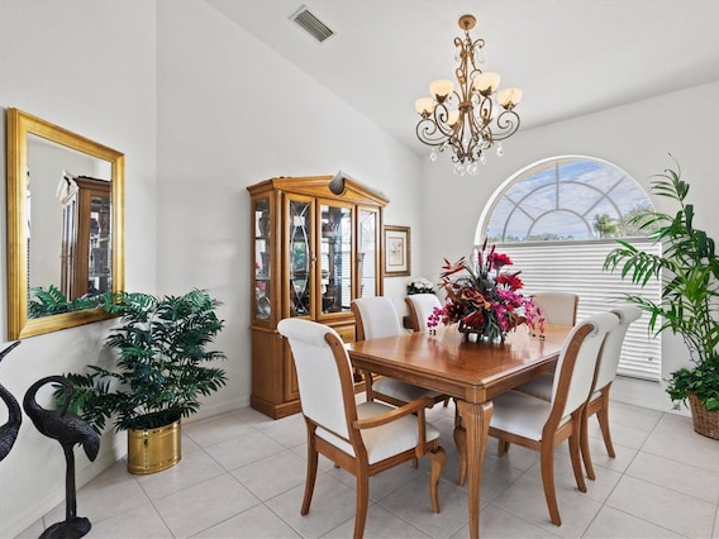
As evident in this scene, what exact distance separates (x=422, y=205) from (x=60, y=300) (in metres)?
4.03

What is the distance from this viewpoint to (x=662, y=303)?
3.27 meters

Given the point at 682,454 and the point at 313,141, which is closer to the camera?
the point at 682,454

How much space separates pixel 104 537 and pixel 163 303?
3.99 feet

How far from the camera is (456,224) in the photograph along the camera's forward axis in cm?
478

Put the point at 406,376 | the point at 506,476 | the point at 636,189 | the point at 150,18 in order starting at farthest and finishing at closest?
the point at 636,189 > the point at 150,18 > the point at 506,476 > the point at 406,376

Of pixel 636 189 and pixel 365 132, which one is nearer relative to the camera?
pixel 636 189

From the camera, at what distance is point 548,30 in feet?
8.96

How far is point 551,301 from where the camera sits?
10.8 feet

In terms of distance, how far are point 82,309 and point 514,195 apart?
411 centimetres

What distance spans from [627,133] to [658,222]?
86 centimetres

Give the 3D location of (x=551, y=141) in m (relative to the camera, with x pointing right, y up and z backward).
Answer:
(1.99, 1.33, -3.97)

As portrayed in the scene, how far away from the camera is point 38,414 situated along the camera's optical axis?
6.05 ft

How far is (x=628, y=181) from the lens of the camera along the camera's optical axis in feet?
11.7

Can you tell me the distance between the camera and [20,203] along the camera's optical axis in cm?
186

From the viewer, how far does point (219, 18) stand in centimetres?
332

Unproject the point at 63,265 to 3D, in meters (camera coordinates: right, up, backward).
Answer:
(-1.60, 0.02, -2.16)

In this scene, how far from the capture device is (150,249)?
9.72ft

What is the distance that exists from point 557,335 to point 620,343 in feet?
1.30

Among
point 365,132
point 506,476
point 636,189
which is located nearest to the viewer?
point 506,476

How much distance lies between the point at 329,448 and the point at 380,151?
3645mm

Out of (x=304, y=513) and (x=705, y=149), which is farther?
(x=705, y=149)

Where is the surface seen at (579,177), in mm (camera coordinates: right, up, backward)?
(2238, 932, -3889)
